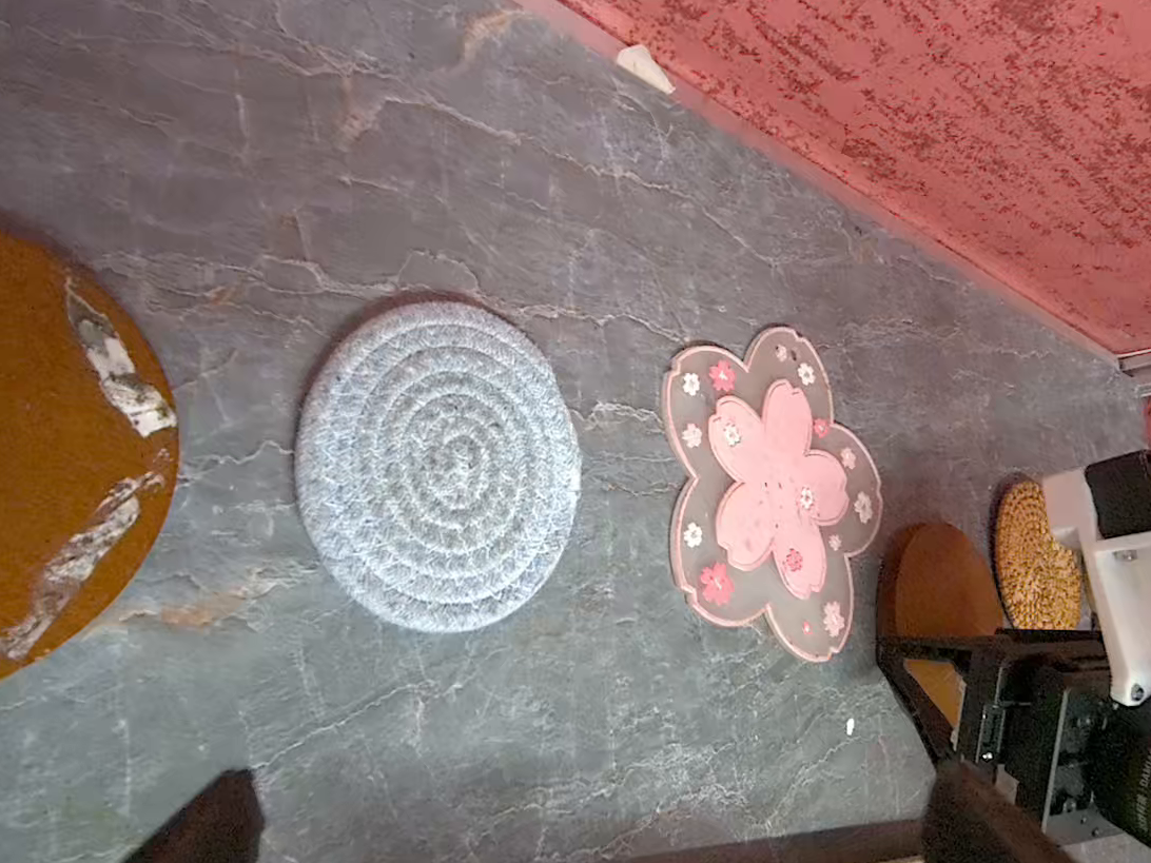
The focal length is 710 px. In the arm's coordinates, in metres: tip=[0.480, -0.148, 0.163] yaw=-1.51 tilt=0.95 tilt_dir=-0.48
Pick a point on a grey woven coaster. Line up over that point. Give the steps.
Grey woven coaster: at (434, 430)
Spot straight below the gripper: (302, 713)
Error right in the image ≈ 0.032 m
Error up in the image ≈ 0.084 m
Image right, in the arm's axes = (cos(yaw), sin(yaw)) = (cos(-1.51), sin(-1.51)) = (0.061, -0.998)
Image up, in the arm's axes = (-sin(yaw), cos(yaw)) = (0.998, 0.061)
Move = error right × image right + error up × image up = 0.032 × (0.061, -0.998) + 0.084 × (0.998, 0.061) = (0.086, -0.027) m
Target = tip + move = (0.480, -0.148) + (0.086, -0.027) = (0.566, -0.175) m
Distance to move = √(0.086² + (-0.027)²) = 0.090 m
Lined up before moving (within 0.02 m)? 0.090 ≥ 0.02, so no
